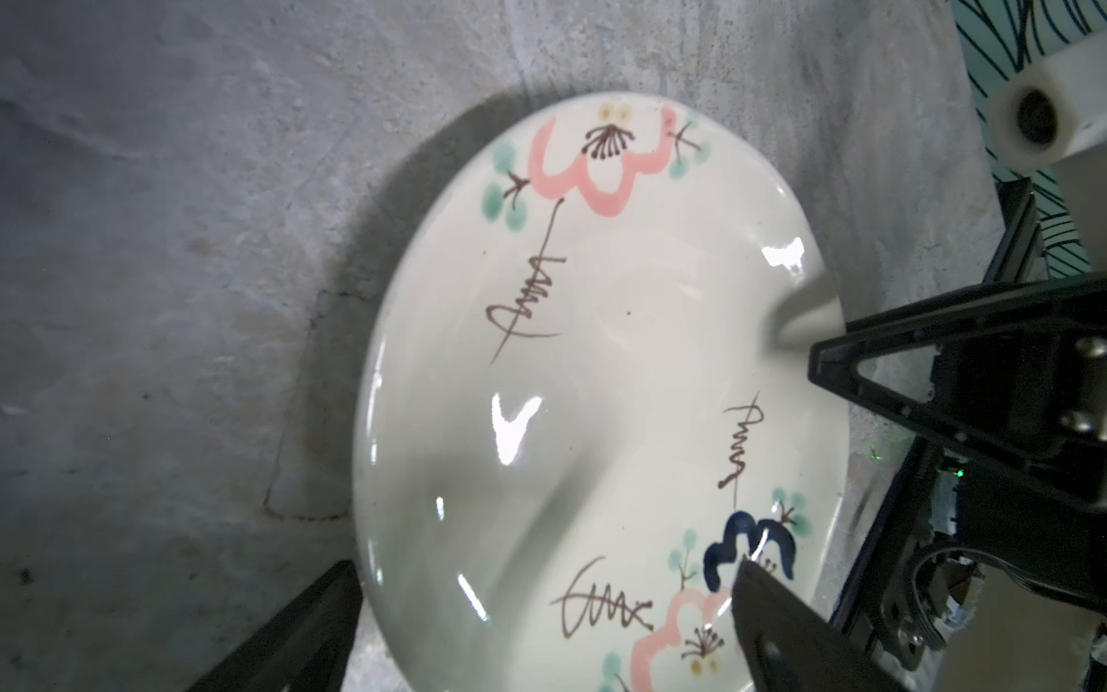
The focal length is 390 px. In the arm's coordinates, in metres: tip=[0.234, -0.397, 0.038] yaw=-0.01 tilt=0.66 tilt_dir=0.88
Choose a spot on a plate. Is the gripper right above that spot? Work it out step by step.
Plate: at (601, 440)
Where the gripper would land: (510, 544)
Gap right in the image ~ 0.033 m
Gap up in the image ~ 0.025 m
Image right, in the arm's axes = (cos(yaw), sin(yaw)) = (cos(-0.01), sin(-0.01)) = (1.000, -0.010)
Image up, in the arm's axes = (-sin(yaw), cos(yaw)) = (0.010, 1.000)
Move = gap right * image right + gap up * image up = 0.033 * (1.000, -0.010) + 0.025 * (0.010, 1.000) = (0.033, 0.025) m
New position = tip + move = (0.234, -0.397) + (0.033, 0.025) = (0.267, -0.372) m
Distance to move = sqrt(0.033**2 + 0.025**2) = 0.041 m
Lined up (within 0.02 m)? 0.041 >= 0.02, so no
